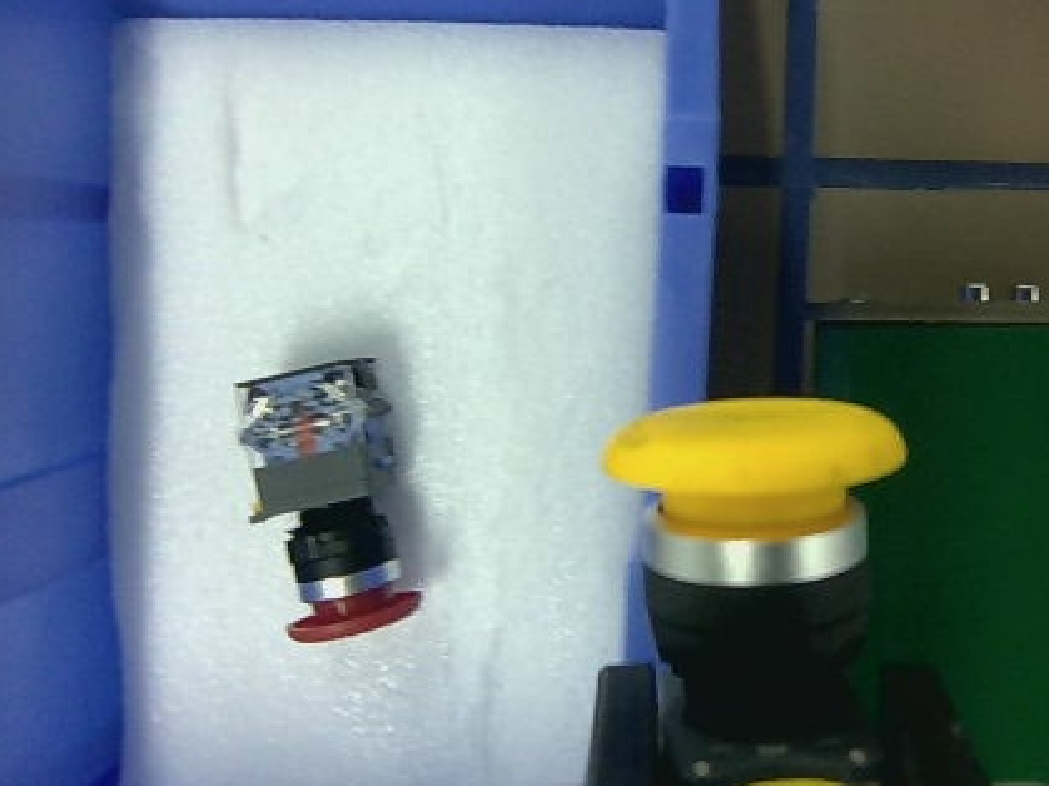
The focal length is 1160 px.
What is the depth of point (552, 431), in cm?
34.8
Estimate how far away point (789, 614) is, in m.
0.14
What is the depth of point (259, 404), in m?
0.32
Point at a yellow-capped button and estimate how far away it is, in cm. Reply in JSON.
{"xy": [749, 466], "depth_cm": 14.1}
